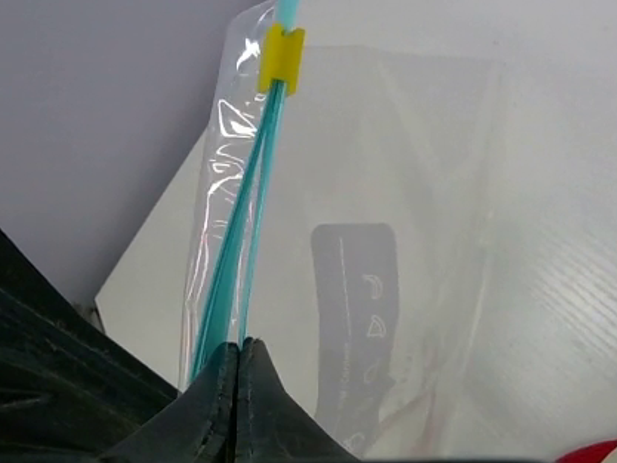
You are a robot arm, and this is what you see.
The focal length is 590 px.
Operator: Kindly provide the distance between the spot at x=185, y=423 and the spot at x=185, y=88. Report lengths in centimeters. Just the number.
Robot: 62
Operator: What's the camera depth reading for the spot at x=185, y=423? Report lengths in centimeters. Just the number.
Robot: 9
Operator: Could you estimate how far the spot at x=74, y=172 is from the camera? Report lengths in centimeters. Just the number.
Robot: 65
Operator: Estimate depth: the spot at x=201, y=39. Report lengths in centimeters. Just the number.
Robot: 64
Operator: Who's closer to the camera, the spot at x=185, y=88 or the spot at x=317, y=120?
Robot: spot at x=317, y=120
